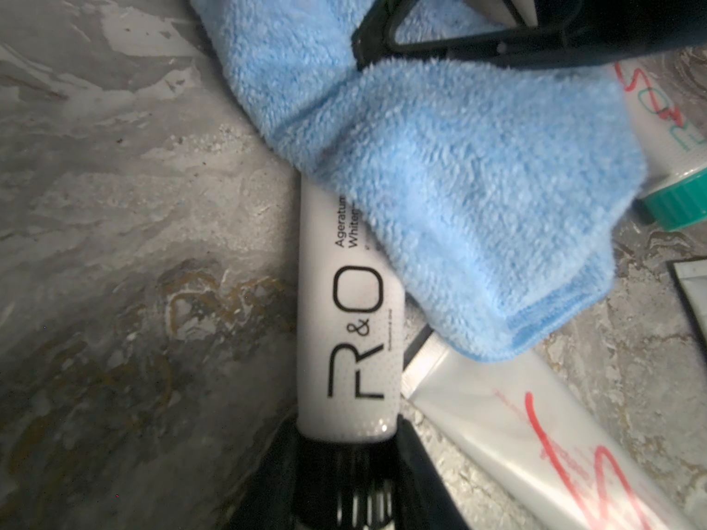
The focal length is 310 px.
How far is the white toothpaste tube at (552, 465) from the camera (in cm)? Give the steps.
Real span ≈ 4.2 cm
Endpoints: (520, 501), (595, 421)
Apparent span = √((595 - 520)² + (501 - 421)²) = 110 px
Depth = focal length × real span / apparent span = 310 × 4.2 / 110 = 11.8 cm
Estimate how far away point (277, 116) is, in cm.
10.9
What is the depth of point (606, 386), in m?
0.137
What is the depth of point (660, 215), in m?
0.153
